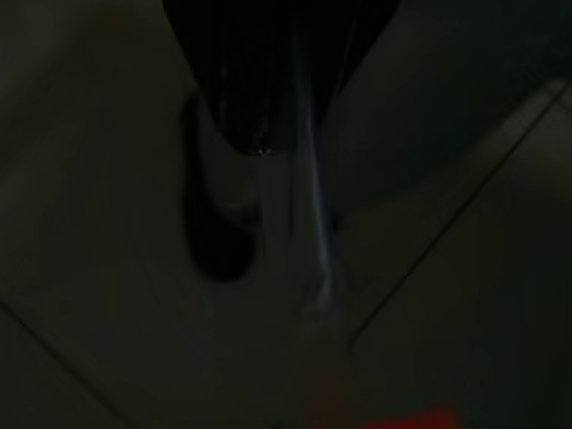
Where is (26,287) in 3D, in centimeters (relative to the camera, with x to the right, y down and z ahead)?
(-27.2, 7.7, 61.3)

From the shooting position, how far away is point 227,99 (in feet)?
0.276

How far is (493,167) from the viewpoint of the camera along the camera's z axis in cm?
69.9

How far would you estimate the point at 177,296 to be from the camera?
617 millimetres

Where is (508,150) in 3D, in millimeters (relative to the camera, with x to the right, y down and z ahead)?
(244, -71, 703)

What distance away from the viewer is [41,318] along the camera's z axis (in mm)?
609

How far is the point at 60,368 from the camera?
1.951ft

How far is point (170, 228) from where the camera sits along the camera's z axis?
62.3 centimetres

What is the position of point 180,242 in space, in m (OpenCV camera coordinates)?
(-0.109, 0.029, 0.623)

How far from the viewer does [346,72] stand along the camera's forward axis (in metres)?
0.079

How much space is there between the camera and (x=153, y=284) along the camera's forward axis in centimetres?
61.6

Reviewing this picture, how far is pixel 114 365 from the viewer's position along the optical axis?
0.604 meters

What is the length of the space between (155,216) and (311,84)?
22.13 inches

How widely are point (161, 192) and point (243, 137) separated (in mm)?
551
